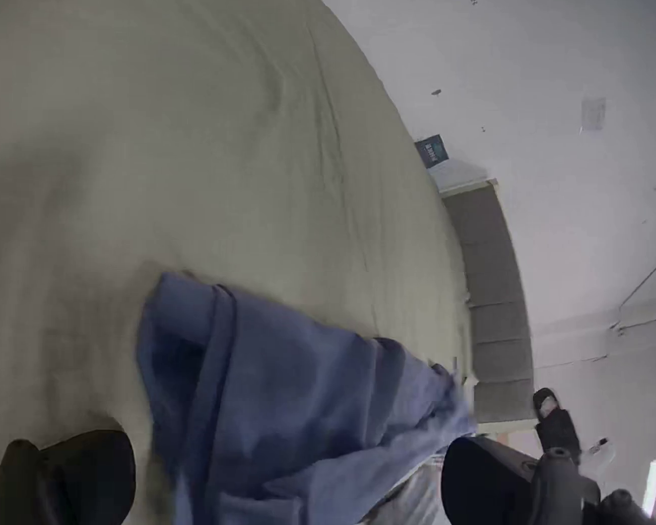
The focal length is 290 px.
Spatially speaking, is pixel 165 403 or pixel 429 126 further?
pixel 429 126

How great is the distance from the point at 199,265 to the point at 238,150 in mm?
81

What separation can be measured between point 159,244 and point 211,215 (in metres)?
0.035

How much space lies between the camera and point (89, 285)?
0.252ft

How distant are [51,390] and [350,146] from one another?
35.7 cm

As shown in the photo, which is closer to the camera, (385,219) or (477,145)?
(385,219)

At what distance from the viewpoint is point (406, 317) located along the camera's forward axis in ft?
1.314

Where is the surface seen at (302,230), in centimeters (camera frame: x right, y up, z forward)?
(-1.8, 2.3, 20.4)

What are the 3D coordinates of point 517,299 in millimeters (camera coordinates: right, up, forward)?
(816, -127, 1060)

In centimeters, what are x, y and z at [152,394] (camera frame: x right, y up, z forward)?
(-6.7, -4.9, 8.7)

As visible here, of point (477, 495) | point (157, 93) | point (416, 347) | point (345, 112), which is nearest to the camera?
point (477, 495)

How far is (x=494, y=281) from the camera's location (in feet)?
3.743

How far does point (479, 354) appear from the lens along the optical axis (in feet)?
3.402

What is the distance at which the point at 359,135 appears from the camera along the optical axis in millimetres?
390

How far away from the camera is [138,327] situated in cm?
9.0

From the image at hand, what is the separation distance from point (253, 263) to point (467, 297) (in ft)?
3.874

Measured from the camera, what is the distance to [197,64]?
0.144m

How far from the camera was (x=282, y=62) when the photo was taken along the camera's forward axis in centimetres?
24.4

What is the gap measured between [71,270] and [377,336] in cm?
26.9

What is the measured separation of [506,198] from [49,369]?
1.914 m

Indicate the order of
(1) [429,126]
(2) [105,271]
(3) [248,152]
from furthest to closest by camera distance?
(1) [429,126], (3) [248,152], (2) [105,271]

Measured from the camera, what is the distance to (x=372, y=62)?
2.991ft

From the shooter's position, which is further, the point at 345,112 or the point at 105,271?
the point at 345,112
